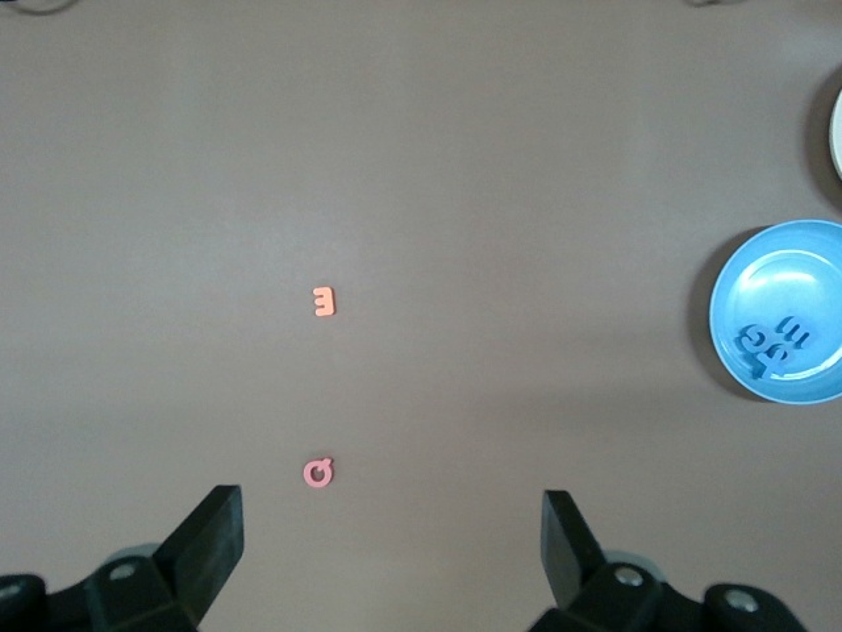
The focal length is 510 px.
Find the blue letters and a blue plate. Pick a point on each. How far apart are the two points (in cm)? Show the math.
Blue letters: at (775, 345), depth ~ 56.2 cm
Blue plate: at (790, 265), depth ~ 55.9 cm
Offset across the image ~ 9.0 cm
Depth offset = 56.2 - 55.9 = 0.3 cm
Distance = sqrt(offset across the image**2 + depth offset**2) = sqrt(9.0**2 + 0.3**2) = 9.0 cm
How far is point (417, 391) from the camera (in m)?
0.589
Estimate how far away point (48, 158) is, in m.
0.594
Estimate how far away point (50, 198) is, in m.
0.597
